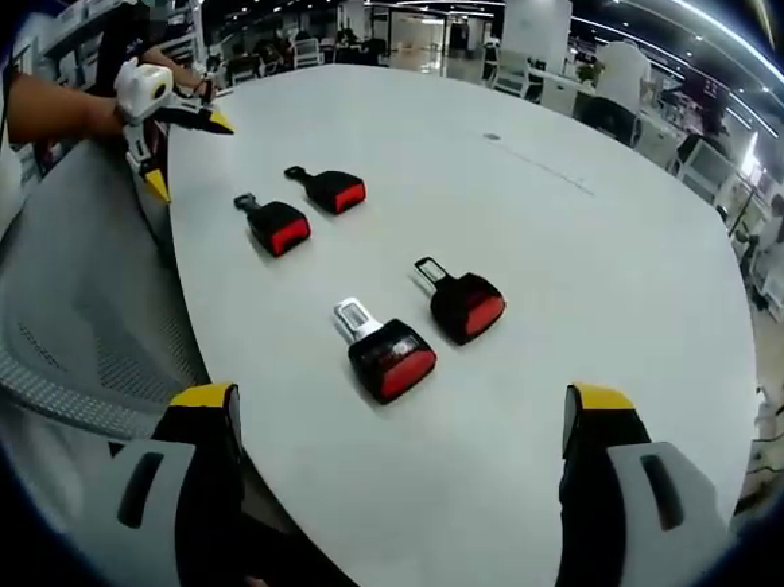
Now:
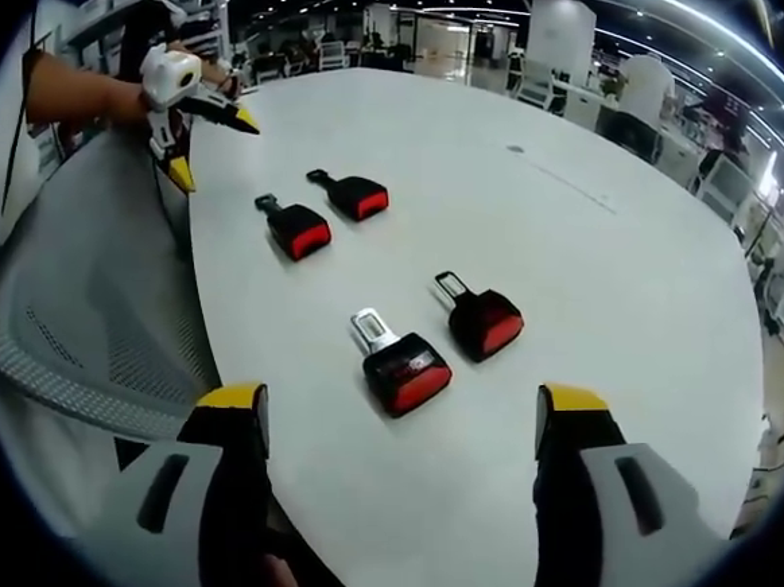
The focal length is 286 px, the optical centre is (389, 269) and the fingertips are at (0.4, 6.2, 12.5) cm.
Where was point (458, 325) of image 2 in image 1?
[440, 309]
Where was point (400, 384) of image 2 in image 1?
[385, 370]
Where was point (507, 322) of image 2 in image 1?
[488, 304]
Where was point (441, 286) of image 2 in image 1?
[420, 271]
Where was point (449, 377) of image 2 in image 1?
[434, 361]
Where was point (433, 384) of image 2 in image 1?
[418, 368]
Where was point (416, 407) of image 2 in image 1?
[403, 392]
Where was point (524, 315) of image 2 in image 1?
[505, 296]
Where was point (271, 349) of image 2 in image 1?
[255, 345]
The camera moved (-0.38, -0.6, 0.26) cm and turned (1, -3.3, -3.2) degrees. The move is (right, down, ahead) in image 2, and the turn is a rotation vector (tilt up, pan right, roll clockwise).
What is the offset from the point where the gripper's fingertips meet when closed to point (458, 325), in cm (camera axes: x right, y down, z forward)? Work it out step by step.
Match in image 1: (440, 309)
Lens distortion: small
Without the rotation = (440, 309) rotated by (-1, 3.3, 3.2) degrees = (455, 318)
Disparity in y = 318 − 325 = -7 px, too small to triangulate
Depth ≈ 23.3 cm
Right of the camera ≈ 5.9 cm
Down from the camera ≈ 4.7 cm
Offset = (right, down, depth) − fingertips = (5.9, 4.7, 23.3) − (0.4, 6.2, 12.5) = (5.5, -1.5, 10.8) cm
Is that point where the fingertips would close? no
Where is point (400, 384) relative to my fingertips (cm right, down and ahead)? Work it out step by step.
Match in image 1: (385, 370)
Lens distortion: small
Without the rotation = (385, 370) rotated by (-1, 3.3, 3.2) degrees = (396, 376)
Disparity in y = 376 − 384 = -8 px, too small to triangulate
Depth ≈ 18.5 cm
Right of the camera ≈ 0.8 cm
Down from the camera ≈ 7.9 cm
Offset = (right, down, depth) − fingertips = (0.8, 7.9, 18.5) − (0.4, 6.2, 12.5) = (0.4, 1.7, 6.0) cm
Is that point where the fingertips would close? no
